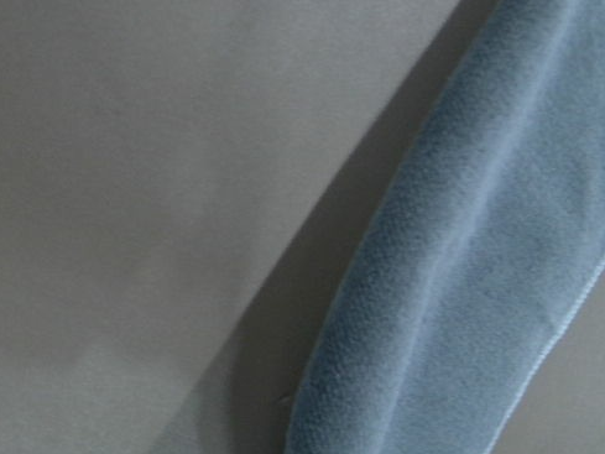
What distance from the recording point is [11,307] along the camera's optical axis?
0.16 m

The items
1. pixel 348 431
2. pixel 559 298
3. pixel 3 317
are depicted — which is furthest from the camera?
pixel 559 298

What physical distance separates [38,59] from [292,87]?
0.07 m

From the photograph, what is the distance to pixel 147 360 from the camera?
176mm

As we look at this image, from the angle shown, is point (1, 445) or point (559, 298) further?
point (559, 298)

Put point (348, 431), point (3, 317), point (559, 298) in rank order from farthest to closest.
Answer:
point (559, 298), point (348, 431), point (3, 317)

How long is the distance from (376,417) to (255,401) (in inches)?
1.60

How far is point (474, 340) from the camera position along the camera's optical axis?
0.23 m

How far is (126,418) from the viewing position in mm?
177

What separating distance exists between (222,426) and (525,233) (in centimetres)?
13.8

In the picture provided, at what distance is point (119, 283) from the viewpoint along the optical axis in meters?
0.17

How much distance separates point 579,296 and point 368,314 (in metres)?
0.12

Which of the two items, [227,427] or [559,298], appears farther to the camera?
[559,298]

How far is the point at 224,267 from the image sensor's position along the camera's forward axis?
0.18m

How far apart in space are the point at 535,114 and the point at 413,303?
9.1cm

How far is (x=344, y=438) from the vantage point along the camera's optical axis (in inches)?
7.06

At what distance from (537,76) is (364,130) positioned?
0.07 metres

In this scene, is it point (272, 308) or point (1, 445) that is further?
point (272, 308)

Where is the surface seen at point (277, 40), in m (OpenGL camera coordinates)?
(-0.008, 0.057, -0.175)

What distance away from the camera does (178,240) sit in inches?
6.82

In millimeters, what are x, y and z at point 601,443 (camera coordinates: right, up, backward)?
(144, -105, -288)

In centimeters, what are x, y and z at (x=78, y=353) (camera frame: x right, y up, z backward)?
(-6.6, -3.7, -16.6)

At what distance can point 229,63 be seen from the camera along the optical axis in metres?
0.17
